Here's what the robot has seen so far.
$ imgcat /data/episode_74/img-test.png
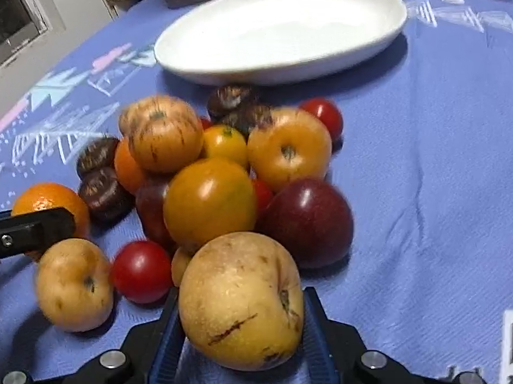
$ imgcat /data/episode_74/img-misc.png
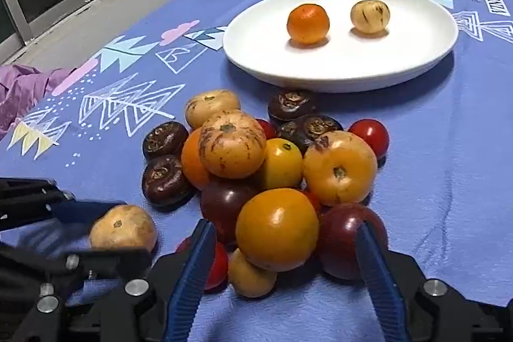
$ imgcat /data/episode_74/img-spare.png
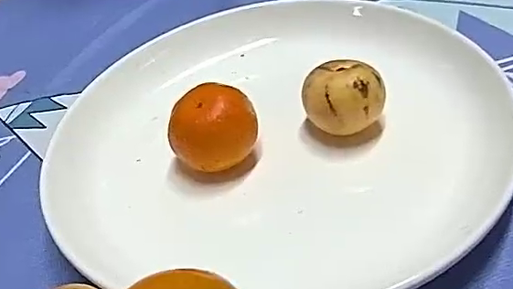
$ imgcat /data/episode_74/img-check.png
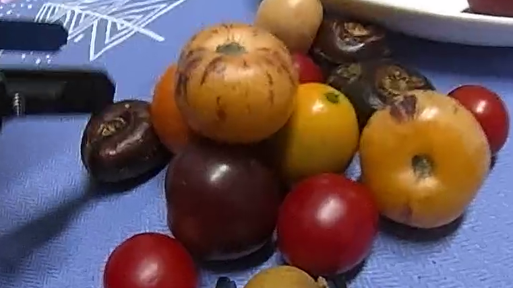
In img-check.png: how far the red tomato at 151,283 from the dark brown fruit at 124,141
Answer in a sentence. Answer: The straight-line distance between the red tomato at 151,283 and the dark brown fruit at 124,141 is 73mm.
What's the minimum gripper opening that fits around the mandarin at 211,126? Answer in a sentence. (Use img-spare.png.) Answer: The physical width of the mandarin at 211,126 comes out to 47mm.
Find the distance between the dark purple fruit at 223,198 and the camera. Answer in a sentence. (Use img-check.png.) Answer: In camera coordinates, the dark purple fruit at 223,198 has a depth of 120mm.
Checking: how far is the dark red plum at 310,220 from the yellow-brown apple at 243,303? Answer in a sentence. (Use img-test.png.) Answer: The real-world distance between the dark red plum at 310,220 and the yellow-brown apple at 243,303 is approximately 50mm.
